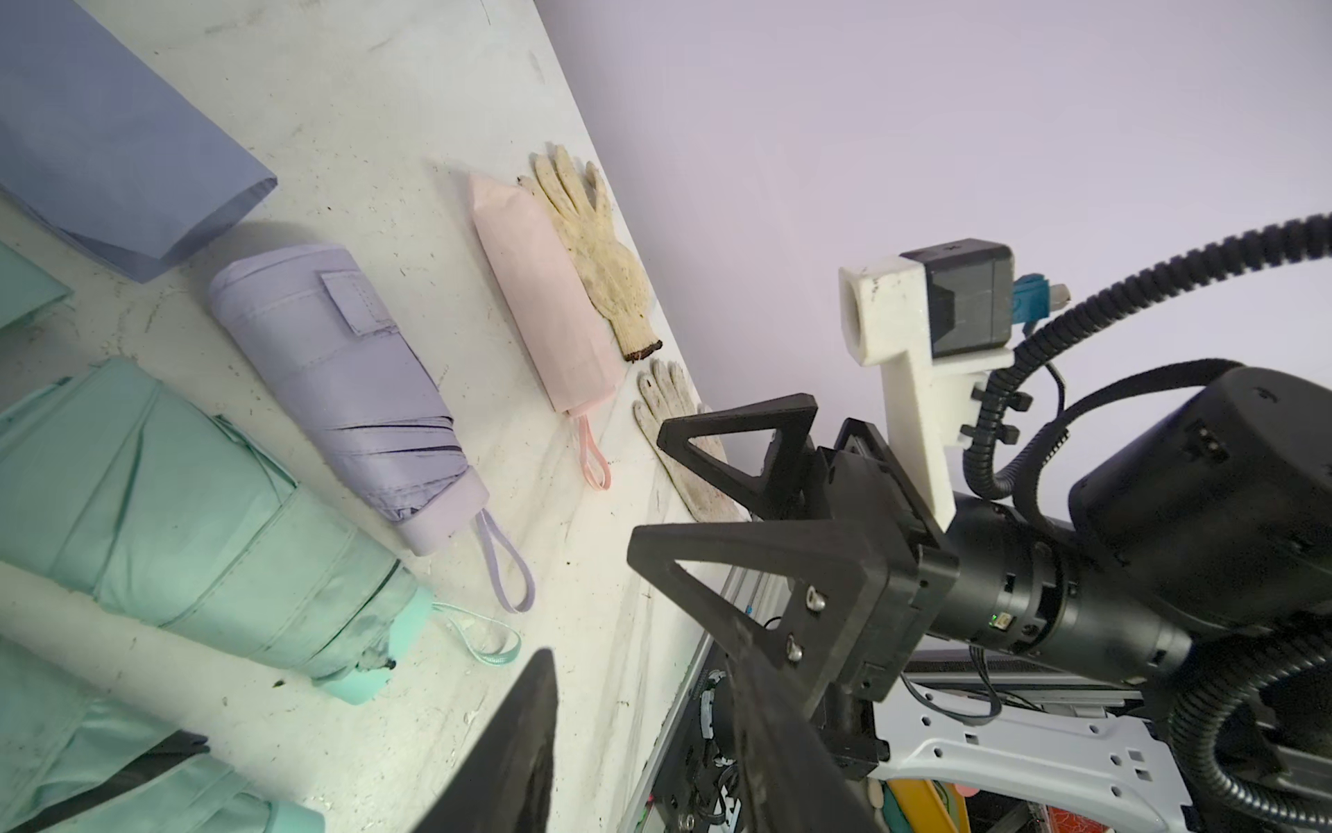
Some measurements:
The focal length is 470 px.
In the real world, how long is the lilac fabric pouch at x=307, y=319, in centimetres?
I'd say 23.5 cm.
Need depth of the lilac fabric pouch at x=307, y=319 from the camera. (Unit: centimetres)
Roughly 21.9 cm.
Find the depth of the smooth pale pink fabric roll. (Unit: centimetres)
Around 37.2 cm.
